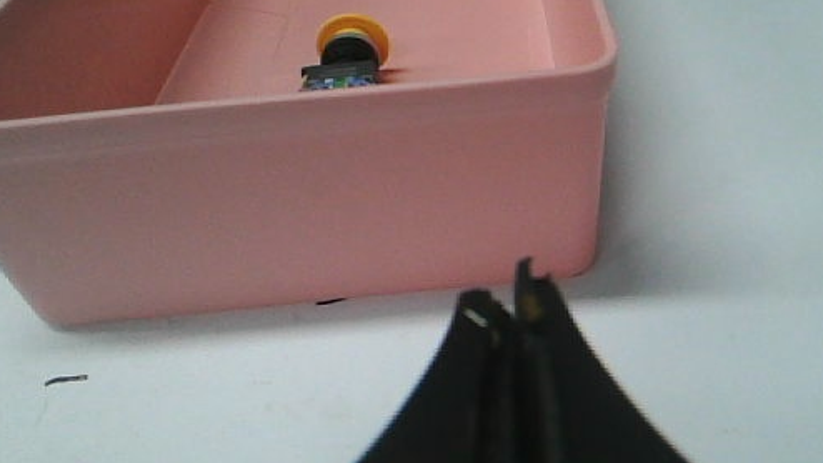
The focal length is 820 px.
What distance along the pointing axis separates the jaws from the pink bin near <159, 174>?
5.9 inches
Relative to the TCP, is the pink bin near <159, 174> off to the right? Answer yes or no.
no
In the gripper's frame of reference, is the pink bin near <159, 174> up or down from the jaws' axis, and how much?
down 1.6 inches
